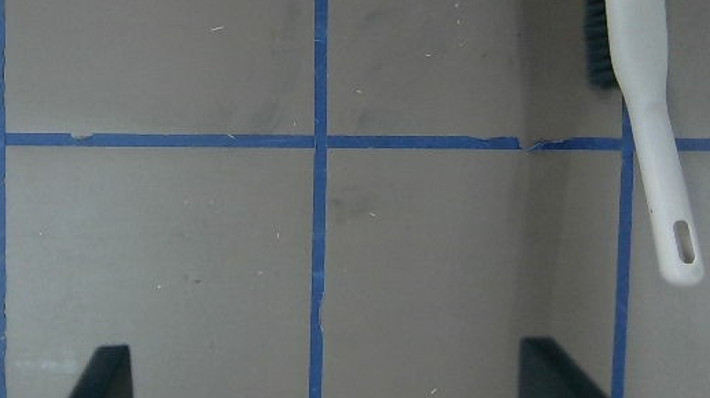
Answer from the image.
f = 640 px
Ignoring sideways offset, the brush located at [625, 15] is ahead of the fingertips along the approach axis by 11.3 in.
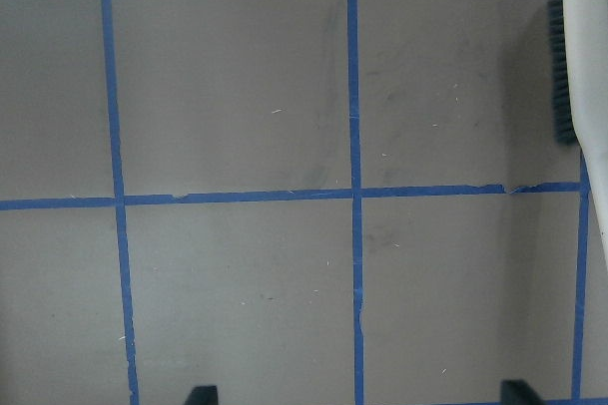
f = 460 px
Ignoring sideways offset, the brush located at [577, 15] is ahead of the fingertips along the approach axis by 10.8 in.
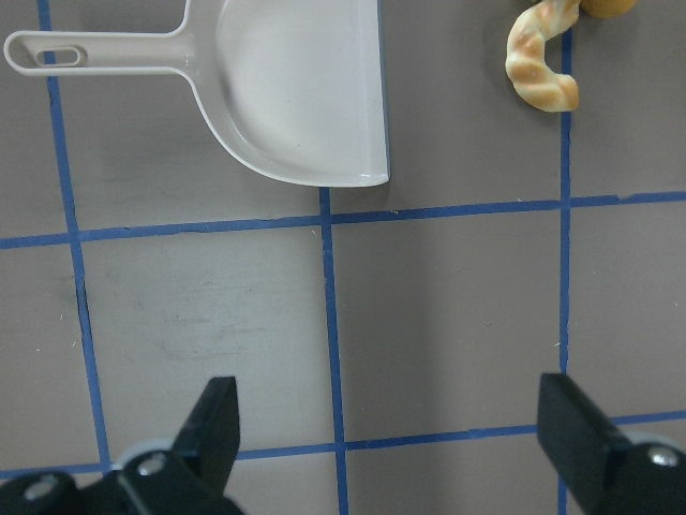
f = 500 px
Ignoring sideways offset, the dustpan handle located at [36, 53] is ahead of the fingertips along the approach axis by 9.7 in.
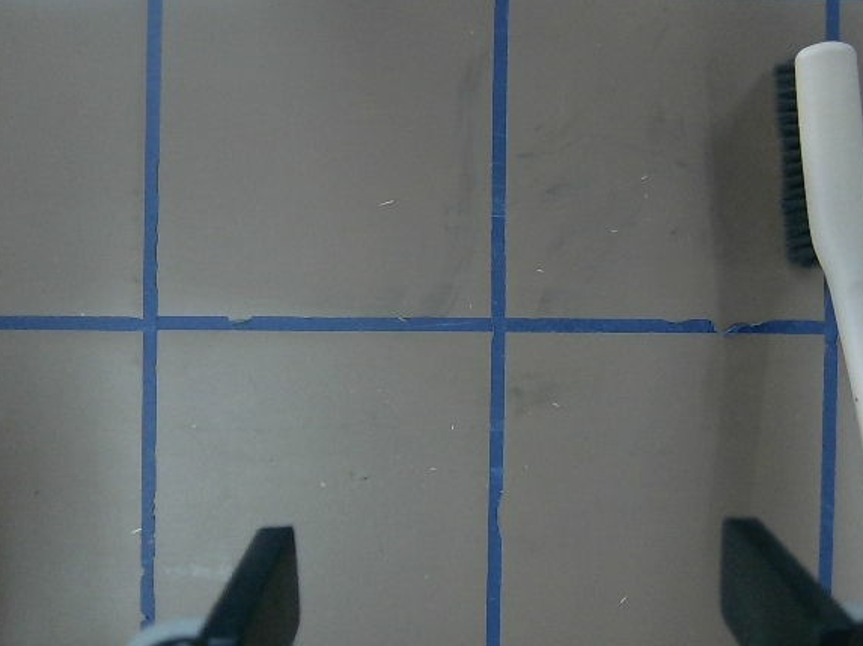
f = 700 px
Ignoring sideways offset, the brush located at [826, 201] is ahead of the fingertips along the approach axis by 11.6 in.
